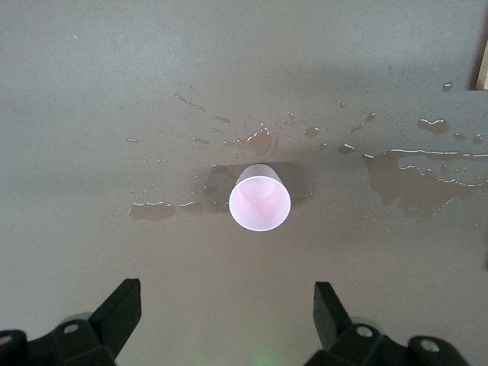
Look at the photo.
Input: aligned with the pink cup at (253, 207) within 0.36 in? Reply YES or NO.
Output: NO
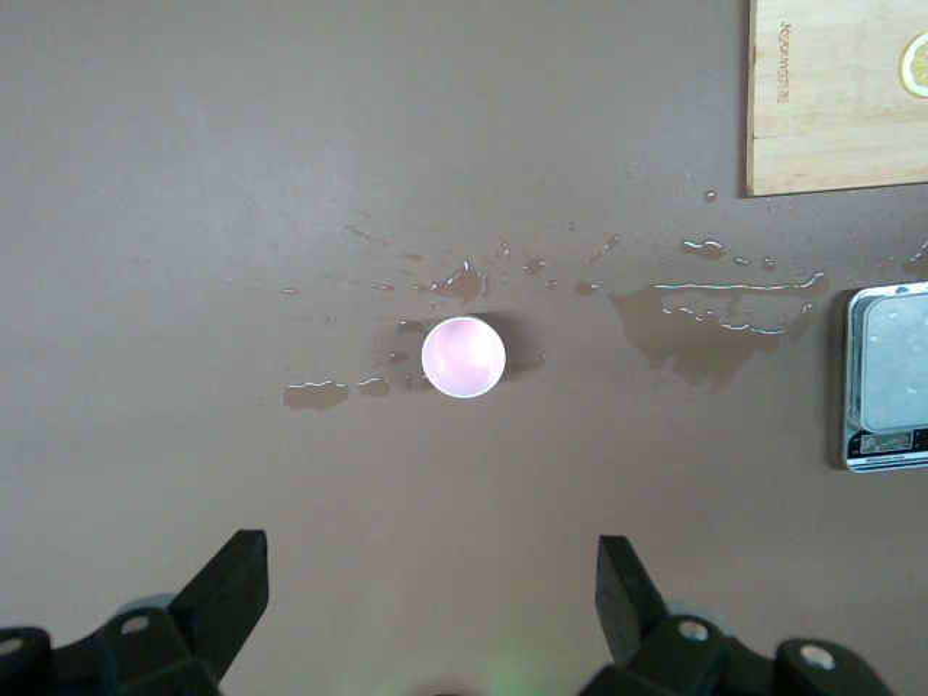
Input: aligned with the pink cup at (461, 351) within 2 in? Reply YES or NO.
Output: YES
